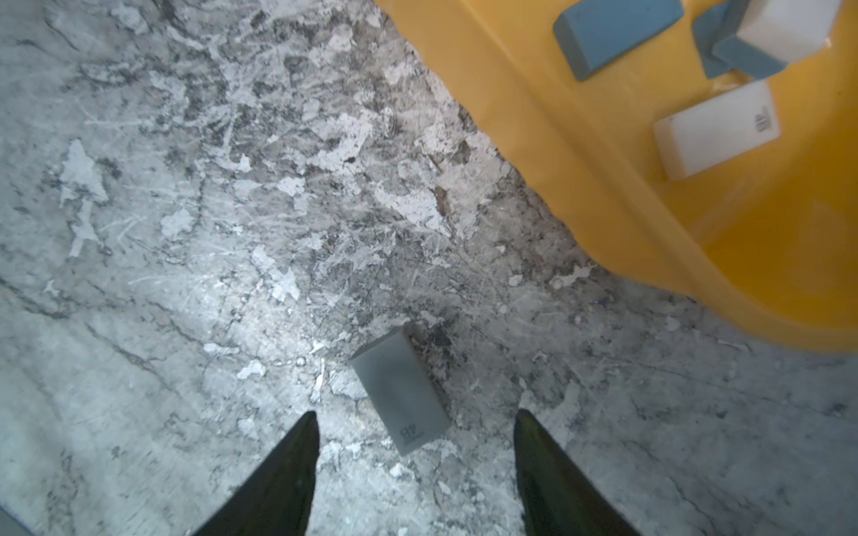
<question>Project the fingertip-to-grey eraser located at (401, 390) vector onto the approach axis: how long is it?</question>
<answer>27 millimeters.</answer>
